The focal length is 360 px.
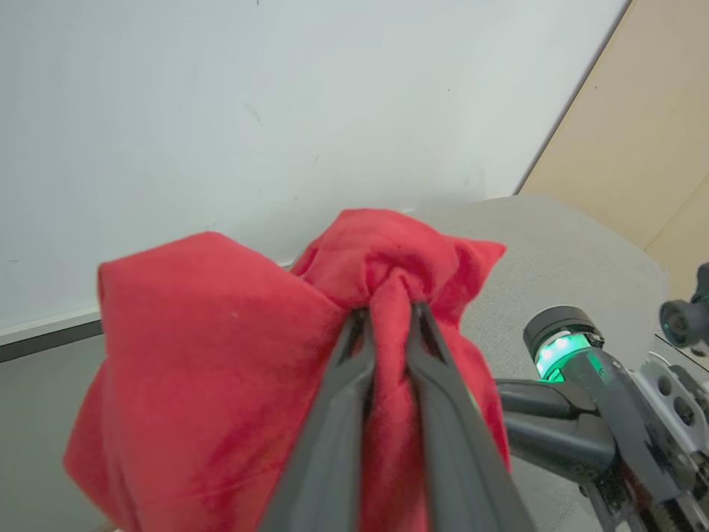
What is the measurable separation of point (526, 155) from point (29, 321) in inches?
66.14

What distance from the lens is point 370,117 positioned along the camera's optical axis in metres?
0.832

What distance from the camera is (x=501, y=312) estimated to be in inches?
21.96

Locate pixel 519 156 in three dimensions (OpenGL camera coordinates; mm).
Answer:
(698, 466, -1489)

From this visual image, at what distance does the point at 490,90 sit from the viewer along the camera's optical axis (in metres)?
1.065

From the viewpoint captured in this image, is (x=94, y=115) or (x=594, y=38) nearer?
(x=94, y=115)

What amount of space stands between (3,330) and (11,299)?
6.3 centimetres

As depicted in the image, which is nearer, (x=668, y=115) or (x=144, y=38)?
(x=144, y=38)

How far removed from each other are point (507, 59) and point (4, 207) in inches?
46.53

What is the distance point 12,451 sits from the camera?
53.7 centimetres

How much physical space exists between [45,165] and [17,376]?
1.269 feet

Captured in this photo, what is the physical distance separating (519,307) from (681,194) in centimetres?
90.5

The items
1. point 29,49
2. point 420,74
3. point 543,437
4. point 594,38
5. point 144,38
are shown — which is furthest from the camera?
point 594,38

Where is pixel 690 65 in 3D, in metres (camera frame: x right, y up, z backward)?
(0.982, 0.591, -0.961)

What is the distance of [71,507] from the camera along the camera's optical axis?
499 millimetres

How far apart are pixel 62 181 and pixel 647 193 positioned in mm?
1475

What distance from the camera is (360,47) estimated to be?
2.322 feet

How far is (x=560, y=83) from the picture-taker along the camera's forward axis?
4.336 ft

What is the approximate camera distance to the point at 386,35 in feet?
2.383

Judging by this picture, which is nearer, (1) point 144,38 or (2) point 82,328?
(1) point 144,38

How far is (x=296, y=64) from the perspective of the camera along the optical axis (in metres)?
0.647

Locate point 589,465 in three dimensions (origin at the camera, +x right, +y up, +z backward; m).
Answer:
(0.097, -0.083, -0.136)

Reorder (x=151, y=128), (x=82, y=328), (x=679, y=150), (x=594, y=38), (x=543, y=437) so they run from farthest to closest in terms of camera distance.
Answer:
(x=594, y=38), (x=679, y=150), (x=82, y=328), (x=151, y=128), (x=543, y=437)
